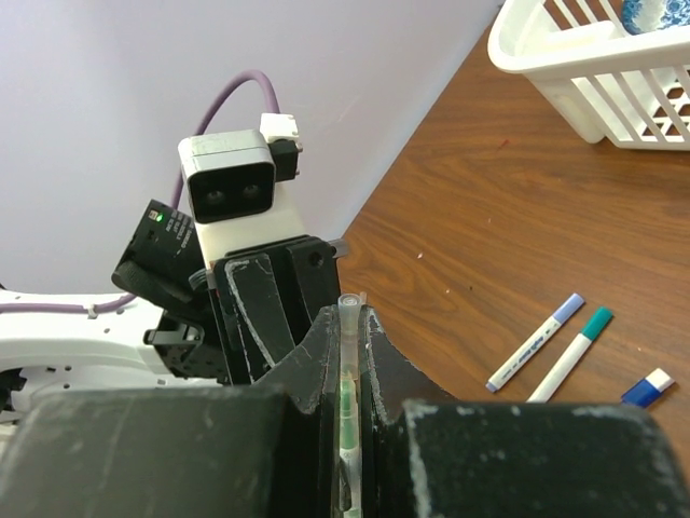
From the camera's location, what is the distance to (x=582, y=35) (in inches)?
16.49

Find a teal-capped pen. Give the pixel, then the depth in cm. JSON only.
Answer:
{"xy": [568, 355], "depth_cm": 36.8}

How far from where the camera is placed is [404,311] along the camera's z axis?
566 mm

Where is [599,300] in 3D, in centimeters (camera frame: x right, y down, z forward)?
(22.4, 3.2, 38.2)

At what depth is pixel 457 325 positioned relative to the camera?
48.8 centimetres

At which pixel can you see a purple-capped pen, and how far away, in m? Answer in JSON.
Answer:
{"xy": [536, 343], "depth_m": 0.398}

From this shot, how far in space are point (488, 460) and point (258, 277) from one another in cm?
18.6

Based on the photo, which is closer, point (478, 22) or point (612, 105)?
point (612, 105)

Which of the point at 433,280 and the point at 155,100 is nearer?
the point at 433,280

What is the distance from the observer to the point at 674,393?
12.13 inches

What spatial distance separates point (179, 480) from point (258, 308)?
0.578 feet

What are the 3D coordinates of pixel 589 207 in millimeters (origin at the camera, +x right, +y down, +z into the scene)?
(244, -60, 436)

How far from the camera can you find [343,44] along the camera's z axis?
709 mm

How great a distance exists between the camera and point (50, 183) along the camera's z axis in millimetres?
599

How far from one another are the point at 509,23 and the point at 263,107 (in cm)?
40.1

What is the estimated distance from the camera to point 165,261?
267mm

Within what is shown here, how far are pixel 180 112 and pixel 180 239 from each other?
17.89 inches

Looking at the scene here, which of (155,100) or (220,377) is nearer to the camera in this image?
(220,377)

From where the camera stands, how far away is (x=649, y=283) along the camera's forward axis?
35.8 centimetres
